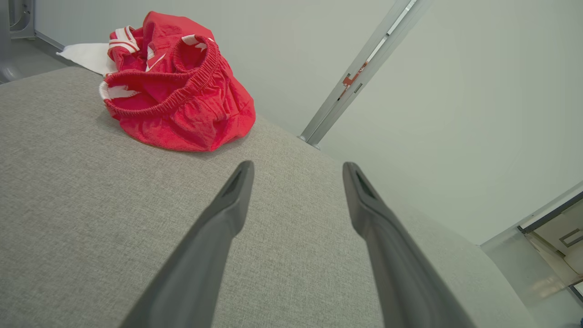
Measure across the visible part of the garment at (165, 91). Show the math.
Actual size ~ 13.8 cm
Opposite edges: (119, 120), (222, 56)
Size in pixels = sqrt((222 - 119)**2 + (120 - 56)**2) = 121 px
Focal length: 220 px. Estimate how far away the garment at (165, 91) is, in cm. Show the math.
Depth = focal length * actual size / size in pixels = 220 * 13.8 / 121 = 25.1 cm
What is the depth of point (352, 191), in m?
0.091
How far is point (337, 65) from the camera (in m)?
0.675
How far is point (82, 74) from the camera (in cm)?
29.2
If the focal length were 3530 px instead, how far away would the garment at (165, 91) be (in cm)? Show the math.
Depth = focal length * actual size / size in pixels = 3530 * 13.8 / 121 = 402.6 cm
